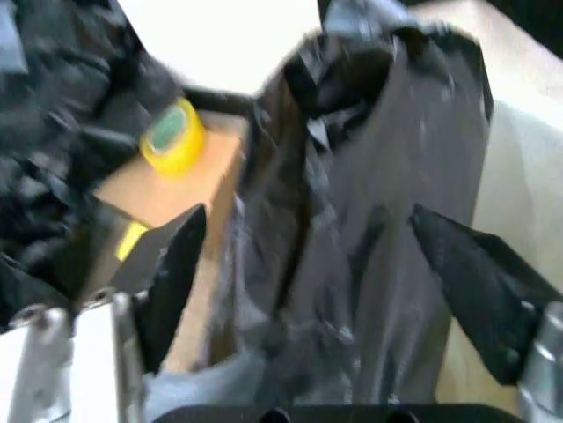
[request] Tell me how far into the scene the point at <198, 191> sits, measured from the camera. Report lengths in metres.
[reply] 0.54 m from the camera.
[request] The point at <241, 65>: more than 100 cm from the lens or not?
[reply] nope
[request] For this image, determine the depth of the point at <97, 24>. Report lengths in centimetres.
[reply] The depth is 67 cm.
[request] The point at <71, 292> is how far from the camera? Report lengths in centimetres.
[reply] 51 cm, roughly.
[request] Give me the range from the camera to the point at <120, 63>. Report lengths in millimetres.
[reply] Approximately 664 mm.
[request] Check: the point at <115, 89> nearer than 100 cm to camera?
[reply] yep
